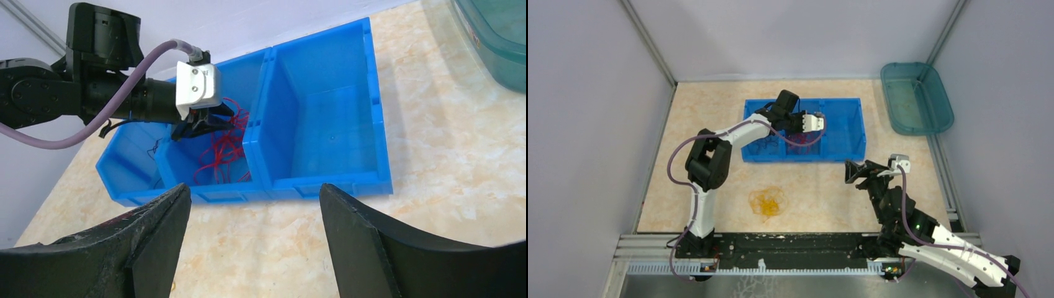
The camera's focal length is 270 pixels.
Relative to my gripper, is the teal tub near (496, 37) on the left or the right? The teal tub near (496, 37)? right.
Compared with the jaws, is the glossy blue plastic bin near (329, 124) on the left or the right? The glossy blue plastic bin near (329, 124)? right.
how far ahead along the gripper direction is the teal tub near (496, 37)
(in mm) Something like 215 millimeters.
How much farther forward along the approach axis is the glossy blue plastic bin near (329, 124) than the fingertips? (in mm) 236 millimeters ahead.
